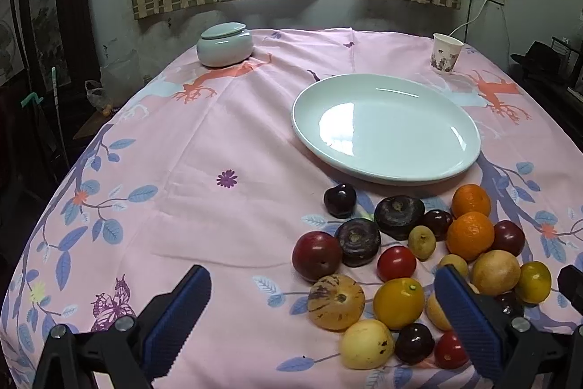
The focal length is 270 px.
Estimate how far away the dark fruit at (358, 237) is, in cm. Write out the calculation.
Actual span ~ 4.2 cm
Opposite edges: (353, 218), (365, 264)
Span in pixels = sqrt((365 - 353)**2 + (264 - 218)**2) = 48 px
Distance = focal length * actual span / span in pixels = 270 * 4.2 / 48 = 23.6 cm
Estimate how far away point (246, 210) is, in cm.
27.3
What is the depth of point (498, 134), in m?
0.373
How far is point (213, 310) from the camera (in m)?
0.195
